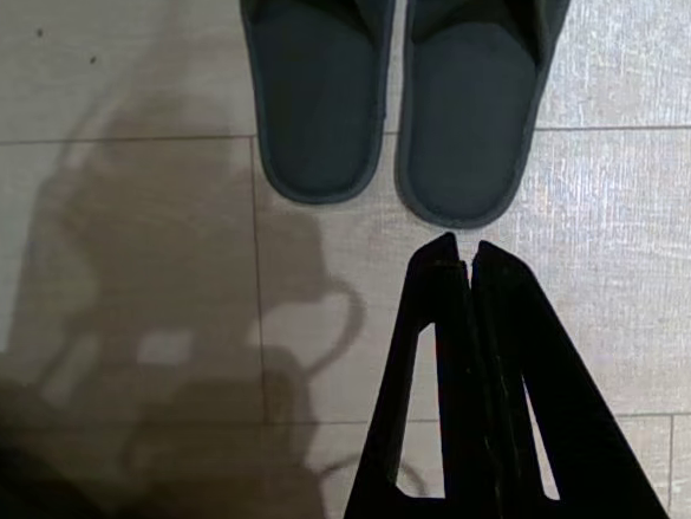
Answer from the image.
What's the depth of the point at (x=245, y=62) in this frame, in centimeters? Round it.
50
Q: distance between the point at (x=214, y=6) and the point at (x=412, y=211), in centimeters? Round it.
18
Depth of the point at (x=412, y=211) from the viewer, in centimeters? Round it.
50
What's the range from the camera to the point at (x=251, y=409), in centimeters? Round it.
53
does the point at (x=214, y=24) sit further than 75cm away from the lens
Nope
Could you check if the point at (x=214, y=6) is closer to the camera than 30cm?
Nope
